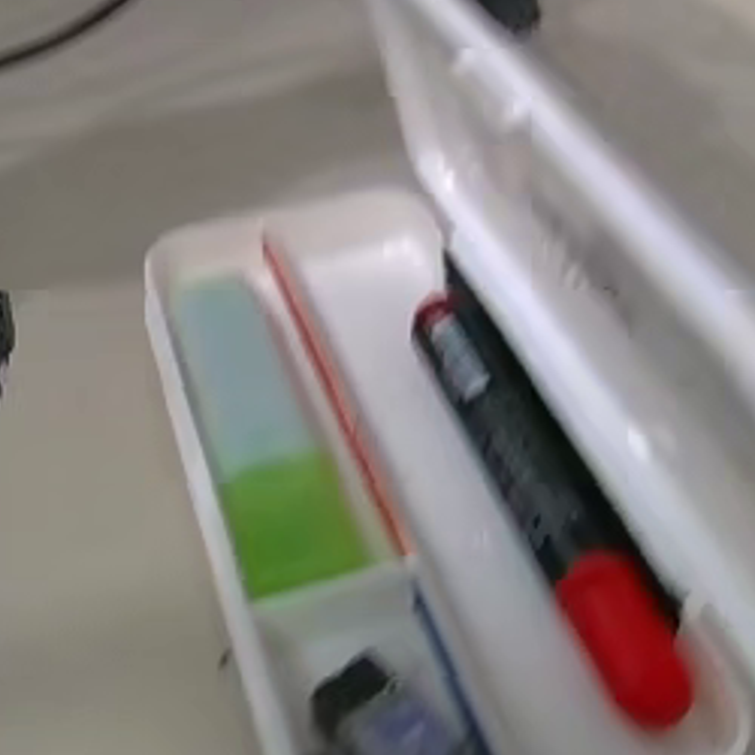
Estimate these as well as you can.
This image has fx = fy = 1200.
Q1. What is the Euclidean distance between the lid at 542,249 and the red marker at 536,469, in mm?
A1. about 53 mm

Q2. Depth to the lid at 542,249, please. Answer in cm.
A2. about 29.2 cm

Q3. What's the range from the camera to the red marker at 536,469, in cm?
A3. about 28.3 cm

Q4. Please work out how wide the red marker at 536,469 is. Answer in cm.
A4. about 2.0 cm

